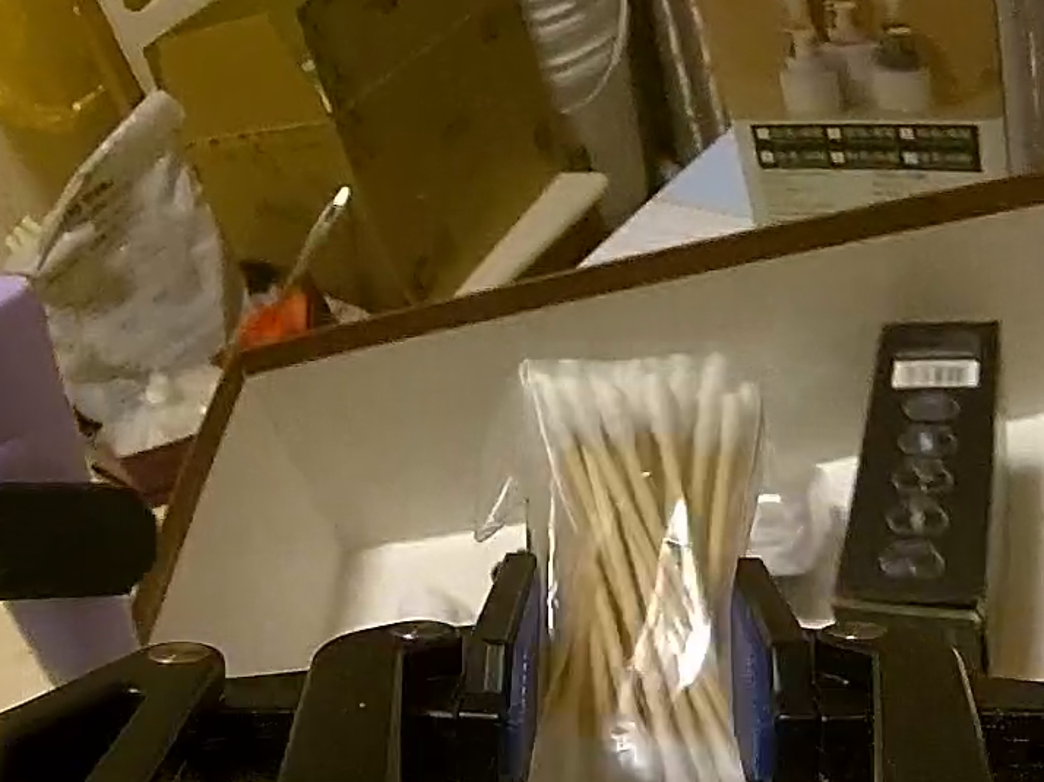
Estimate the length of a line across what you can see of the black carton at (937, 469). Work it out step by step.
Actual span: about 4.2 cm
Edge pixels: (857, 459), (993, 477)
Apparent span = sqrt((993 - 857)^2 + (477 - 459)^2) = 137 px
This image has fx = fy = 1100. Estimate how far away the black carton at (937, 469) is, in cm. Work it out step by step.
Depth = focal length * actual span / apparent span = 1100 * 4.2 / 137 = 33.7 cm
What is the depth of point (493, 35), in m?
1.30
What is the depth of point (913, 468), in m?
0.32
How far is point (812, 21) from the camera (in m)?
0.45
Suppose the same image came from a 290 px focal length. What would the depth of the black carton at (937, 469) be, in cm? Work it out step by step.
Depth = focal length * actual span / apparent span = 290 * 4.2 / 137 = 8.9 cm
